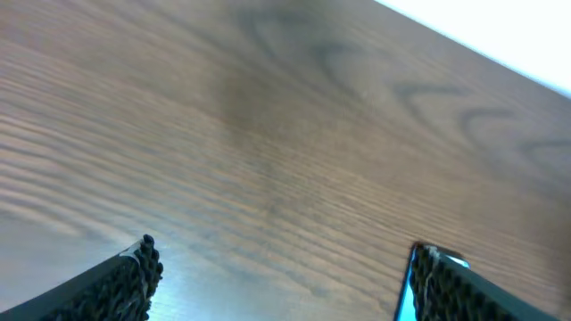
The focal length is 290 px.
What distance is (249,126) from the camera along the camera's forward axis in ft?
0.978

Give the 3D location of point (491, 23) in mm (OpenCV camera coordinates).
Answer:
(242, -163, 341)

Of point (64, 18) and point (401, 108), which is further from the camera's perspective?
point (401, 108)

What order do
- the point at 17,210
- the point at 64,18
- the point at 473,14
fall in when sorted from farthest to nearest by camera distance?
1. the point at 473,14
2. the point at 64,18
3. the point at 17,210

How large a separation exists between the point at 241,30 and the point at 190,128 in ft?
0.387

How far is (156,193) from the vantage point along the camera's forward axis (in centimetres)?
27.1

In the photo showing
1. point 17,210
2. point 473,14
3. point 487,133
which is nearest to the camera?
point 17,210

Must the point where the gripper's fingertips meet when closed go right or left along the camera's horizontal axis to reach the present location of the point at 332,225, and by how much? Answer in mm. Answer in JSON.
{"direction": "right", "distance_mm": 48}

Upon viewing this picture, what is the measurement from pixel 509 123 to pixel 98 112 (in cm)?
48.7

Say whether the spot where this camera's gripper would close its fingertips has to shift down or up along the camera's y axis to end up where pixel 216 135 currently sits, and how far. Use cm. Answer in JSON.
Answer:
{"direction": "up", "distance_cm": 5.8}

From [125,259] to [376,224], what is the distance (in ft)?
0.931

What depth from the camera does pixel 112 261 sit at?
0.079m

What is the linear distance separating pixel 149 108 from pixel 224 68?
0.274 ft

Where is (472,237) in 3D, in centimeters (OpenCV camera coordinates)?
(22.7, 9.4, 35.3)

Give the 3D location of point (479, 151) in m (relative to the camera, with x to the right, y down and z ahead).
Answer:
(0.245, -0.012, 0.368)

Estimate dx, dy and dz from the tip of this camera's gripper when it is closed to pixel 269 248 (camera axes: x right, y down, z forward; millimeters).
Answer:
(-17, 54, 197)

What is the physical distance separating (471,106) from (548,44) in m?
0.107

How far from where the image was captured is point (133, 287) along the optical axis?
87 mm

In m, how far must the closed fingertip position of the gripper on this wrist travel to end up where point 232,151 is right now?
0.209

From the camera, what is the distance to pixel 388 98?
34.2 cm

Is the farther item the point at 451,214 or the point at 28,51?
the point at 451,214

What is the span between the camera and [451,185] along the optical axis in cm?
35.2

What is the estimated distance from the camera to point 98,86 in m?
0.267

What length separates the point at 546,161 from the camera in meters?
0.395

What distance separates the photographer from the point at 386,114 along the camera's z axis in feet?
1.113

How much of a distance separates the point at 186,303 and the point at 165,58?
236 mm

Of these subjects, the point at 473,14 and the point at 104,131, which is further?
the point at 473,14
